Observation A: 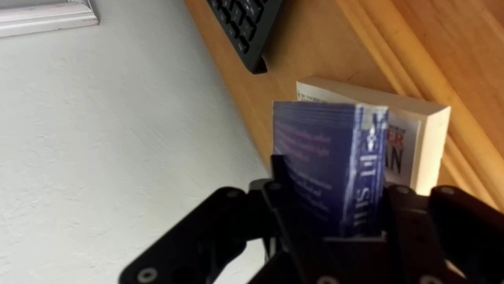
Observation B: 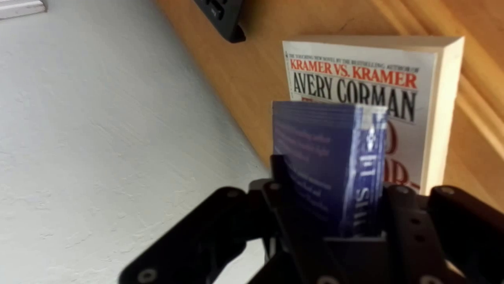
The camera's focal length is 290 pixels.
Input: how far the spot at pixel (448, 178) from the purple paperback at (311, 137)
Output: 9.9 cm.
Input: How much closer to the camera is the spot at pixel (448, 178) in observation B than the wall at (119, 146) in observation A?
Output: 18.3 cm.
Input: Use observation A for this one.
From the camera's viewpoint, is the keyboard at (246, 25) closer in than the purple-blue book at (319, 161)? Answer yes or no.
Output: No.
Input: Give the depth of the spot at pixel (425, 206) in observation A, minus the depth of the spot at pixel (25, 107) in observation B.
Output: -19.8 cm.
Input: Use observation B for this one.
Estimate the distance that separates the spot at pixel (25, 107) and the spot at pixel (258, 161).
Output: 26.4 cm.
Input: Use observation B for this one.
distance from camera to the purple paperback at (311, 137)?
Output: 13.0 cm.
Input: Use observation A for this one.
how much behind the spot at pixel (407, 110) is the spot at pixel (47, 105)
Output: 19.6 cm.
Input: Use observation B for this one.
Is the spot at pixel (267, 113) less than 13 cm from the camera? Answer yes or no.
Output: No.
